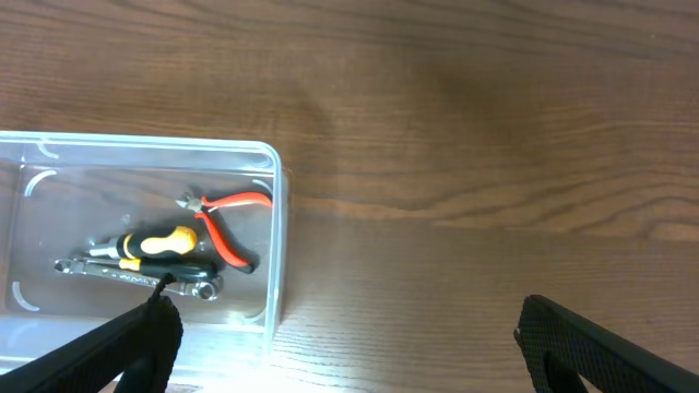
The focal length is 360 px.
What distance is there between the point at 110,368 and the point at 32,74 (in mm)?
476

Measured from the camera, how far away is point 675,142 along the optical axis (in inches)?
14.39

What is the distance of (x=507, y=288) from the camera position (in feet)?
1.168

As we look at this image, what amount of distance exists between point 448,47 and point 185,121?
29.6 centimetres

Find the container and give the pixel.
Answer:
(275, 251)

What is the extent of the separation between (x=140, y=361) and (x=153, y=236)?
313mm

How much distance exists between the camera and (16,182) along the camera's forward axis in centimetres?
37.9

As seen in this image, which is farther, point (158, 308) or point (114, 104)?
point (114, 104)

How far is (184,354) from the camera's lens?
0.359 meters

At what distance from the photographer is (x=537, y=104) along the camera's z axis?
1.225 ft

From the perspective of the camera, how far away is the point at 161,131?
0.382 metres

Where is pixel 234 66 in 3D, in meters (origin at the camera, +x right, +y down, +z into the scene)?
(-0.123, -0.141, 0.387)

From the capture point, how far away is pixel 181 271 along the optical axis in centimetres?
34.6

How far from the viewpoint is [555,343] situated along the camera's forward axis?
0.257ft

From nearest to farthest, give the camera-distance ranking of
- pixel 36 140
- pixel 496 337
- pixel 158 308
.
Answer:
1. pixel 158 308
2. pixel 36 140
3. pixel 496 337

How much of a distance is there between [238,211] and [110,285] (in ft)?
0.507

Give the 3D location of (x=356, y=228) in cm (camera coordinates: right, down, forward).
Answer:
(1.1, 3.5, 36.6)

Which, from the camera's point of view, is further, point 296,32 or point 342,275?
point 296,32
